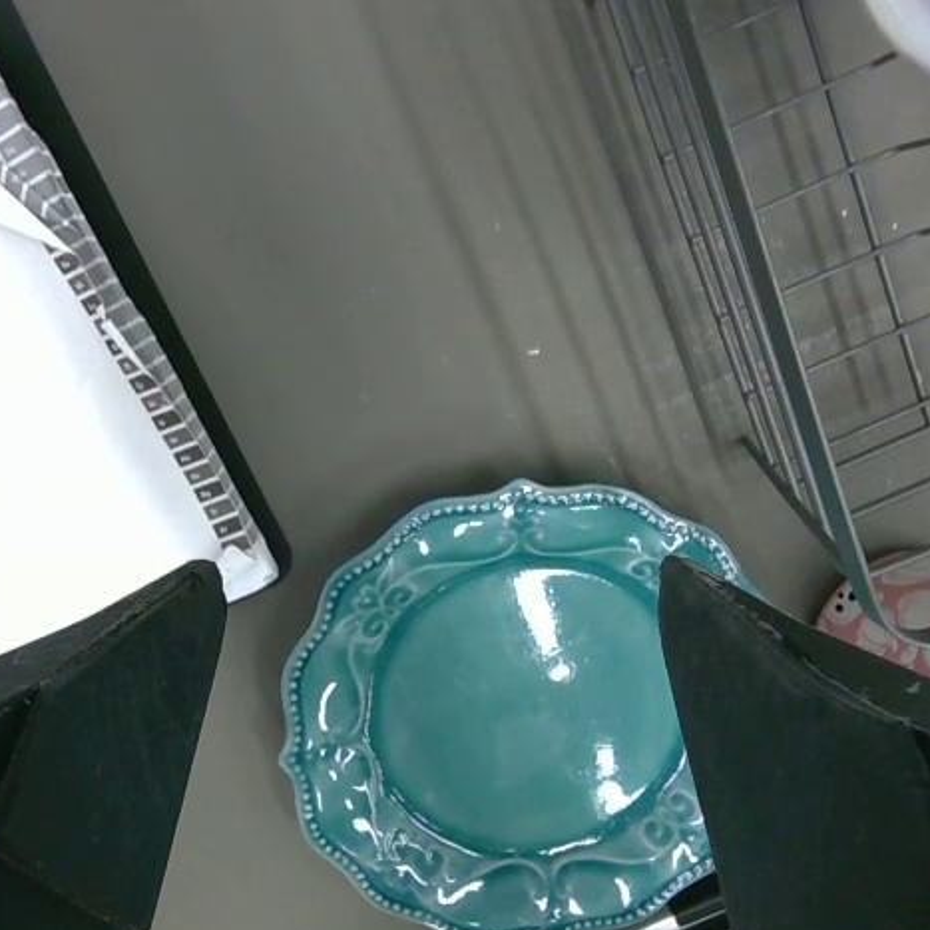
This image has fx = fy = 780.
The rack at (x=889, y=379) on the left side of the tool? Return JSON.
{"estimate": false}
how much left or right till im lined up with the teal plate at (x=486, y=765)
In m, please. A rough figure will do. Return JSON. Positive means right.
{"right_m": 0.02}
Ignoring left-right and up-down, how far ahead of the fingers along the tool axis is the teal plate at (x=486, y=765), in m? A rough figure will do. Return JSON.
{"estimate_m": 0.04}
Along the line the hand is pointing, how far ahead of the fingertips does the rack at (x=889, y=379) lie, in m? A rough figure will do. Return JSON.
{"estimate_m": 0.15}
